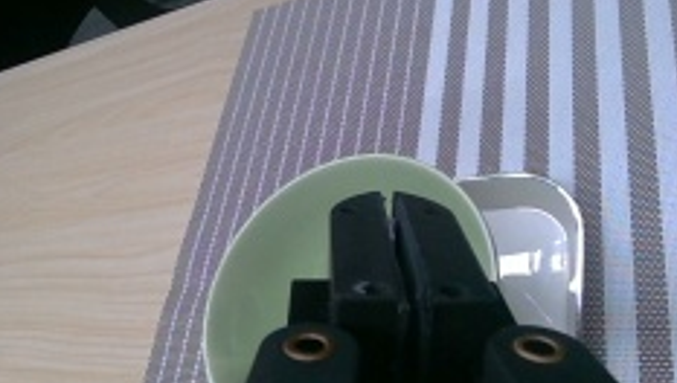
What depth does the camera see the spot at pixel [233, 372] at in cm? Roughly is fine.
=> 25
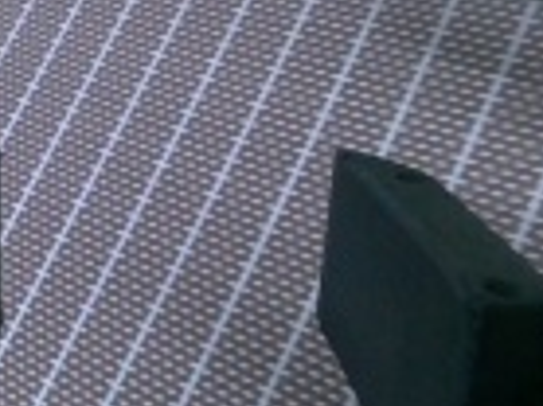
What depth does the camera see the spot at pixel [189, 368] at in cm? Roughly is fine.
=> 15
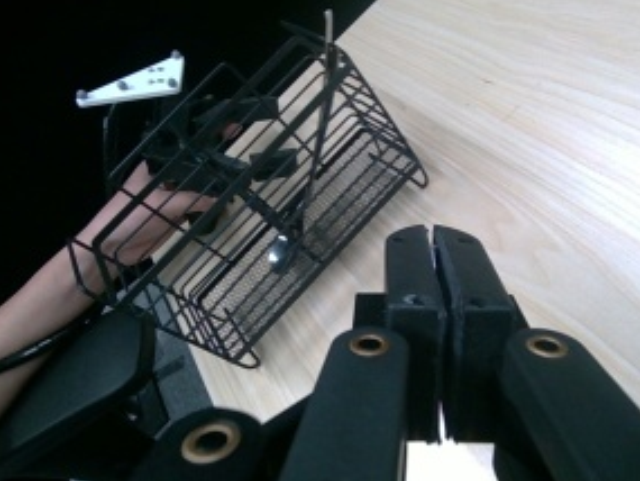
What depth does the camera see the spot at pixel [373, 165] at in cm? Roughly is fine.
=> 43
